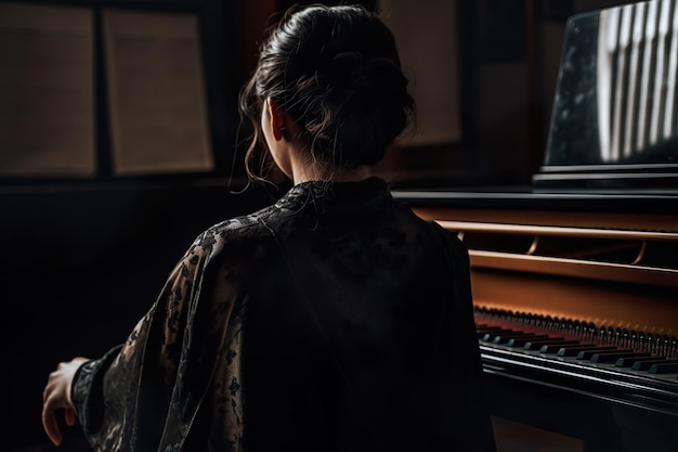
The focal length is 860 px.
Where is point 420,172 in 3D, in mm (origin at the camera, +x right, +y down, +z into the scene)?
(278, -180, 2922)

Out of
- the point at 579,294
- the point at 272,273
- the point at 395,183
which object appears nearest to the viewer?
the point at 272,273

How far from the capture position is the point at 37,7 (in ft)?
8.53

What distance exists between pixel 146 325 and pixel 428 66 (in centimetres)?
180

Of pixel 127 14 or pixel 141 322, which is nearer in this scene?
pixel 141 322

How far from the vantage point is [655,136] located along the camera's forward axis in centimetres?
185

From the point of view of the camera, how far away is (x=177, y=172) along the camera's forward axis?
2859mm

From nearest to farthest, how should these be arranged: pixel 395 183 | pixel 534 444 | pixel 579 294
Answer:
pixel 579 294
pixel 534 444
pixel 395 183

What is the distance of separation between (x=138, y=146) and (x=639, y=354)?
178cm

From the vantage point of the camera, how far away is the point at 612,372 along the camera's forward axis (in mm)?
1478

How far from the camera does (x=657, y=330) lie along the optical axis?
5.34ft

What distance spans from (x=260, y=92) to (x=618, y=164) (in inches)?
35.0

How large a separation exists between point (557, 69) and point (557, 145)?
2.57 ft

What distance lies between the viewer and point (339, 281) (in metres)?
1.31

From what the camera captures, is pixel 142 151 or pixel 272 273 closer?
pixel 272 273

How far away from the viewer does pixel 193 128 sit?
2.88 metres

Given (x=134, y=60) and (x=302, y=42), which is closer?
(x=302, y=42)

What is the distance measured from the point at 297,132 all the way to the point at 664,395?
72cm

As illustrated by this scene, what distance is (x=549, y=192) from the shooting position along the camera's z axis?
6.16 feet

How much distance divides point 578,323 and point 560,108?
0.53 m

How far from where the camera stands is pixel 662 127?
1.84 meters

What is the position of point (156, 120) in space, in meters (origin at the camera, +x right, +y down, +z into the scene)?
(-0.60, -0.34, 2.81)

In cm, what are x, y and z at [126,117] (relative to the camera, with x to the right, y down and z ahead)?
(-68, -35, 276)
